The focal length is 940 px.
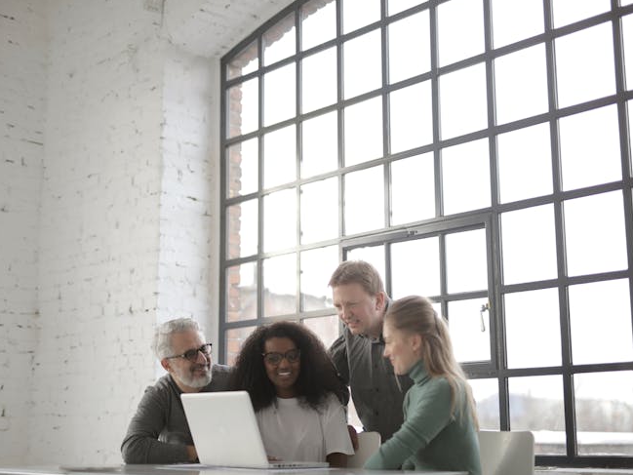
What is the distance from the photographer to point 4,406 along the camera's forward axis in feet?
21.5

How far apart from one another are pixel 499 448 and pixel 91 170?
4.10 m

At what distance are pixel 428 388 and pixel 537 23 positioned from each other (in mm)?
2241

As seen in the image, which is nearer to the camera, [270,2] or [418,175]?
[418,175]

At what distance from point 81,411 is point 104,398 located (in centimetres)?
29

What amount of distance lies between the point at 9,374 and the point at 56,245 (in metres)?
0.96

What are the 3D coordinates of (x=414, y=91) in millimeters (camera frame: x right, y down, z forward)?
(522, -783, 5047)

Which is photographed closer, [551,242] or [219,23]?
[551,242]

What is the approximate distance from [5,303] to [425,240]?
11.0 ft

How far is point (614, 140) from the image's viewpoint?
4095 millimetres

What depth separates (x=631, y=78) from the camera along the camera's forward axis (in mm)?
4081

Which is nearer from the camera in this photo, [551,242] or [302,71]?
[551,242]

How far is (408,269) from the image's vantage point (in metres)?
4.85

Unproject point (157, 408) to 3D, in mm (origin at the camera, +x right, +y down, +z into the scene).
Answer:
(-659, 707, 3888)

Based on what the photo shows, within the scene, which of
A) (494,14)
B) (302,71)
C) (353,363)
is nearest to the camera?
(353,363)

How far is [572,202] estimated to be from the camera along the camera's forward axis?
4213 mm

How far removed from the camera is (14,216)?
22.3ft

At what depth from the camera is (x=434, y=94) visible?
16.1 ft

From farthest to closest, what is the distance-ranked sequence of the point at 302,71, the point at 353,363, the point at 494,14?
the point at 302,71
the point at 494,14
the point at 353,363

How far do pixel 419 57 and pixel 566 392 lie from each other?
197 cm

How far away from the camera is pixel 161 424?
12.7 ft

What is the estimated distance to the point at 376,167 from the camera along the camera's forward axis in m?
5.18

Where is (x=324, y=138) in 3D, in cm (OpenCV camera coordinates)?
(5, -59, 557)
